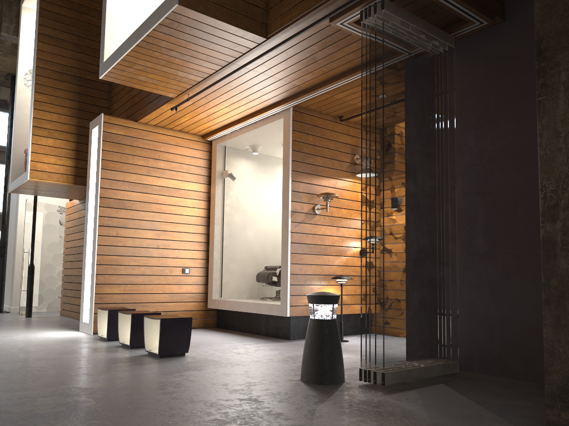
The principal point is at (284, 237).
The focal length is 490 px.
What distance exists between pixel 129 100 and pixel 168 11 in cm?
354

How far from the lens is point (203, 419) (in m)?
2.76

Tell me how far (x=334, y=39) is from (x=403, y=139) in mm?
1420

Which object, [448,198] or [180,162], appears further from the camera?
[180,162]

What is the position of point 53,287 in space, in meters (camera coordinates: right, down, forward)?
(-4.96, 1.07, 10.55)

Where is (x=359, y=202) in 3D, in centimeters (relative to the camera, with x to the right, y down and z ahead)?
(109, -50, 710)

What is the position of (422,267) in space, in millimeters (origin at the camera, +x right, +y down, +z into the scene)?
(1109, 242, 3953)

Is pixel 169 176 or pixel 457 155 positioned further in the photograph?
pixel 169 176

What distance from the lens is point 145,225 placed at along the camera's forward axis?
7219 mm

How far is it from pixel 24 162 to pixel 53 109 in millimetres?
1575

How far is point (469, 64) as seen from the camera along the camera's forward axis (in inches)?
179

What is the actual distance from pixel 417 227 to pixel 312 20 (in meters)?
2.04

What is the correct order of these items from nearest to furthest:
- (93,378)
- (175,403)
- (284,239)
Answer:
(175,403)
(93,378)
(284,239)

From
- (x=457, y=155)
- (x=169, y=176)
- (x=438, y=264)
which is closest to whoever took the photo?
(x=438, y=264)

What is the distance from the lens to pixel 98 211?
6814 mm

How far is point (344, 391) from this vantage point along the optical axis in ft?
11.5

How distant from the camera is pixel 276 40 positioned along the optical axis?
15.4 feet

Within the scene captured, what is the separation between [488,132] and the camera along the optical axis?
4.35 metres

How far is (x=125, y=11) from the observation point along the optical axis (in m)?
5.75

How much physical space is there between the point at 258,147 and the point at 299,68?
2.65 meters

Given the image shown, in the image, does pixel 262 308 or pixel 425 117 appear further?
pixel 262 308

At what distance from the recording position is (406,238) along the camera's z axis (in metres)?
3.85

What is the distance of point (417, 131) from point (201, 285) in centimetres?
471
